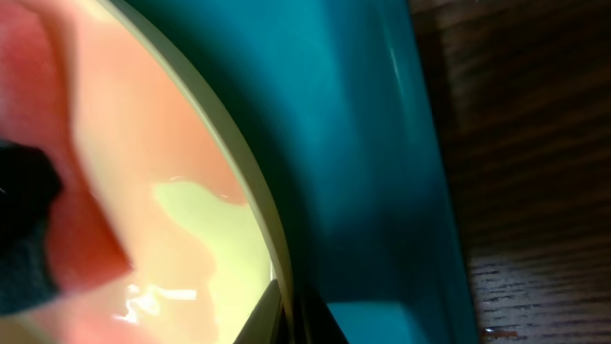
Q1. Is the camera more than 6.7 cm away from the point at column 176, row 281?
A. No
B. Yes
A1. B

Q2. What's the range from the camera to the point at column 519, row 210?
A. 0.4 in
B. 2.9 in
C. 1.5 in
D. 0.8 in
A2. B

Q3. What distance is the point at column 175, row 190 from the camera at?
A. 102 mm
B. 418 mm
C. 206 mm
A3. A

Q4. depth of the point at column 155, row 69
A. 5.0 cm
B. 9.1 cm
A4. B

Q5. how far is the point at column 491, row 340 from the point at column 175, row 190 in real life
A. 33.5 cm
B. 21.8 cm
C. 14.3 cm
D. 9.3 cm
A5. D

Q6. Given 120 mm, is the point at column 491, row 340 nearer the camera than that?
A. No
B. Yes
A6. B

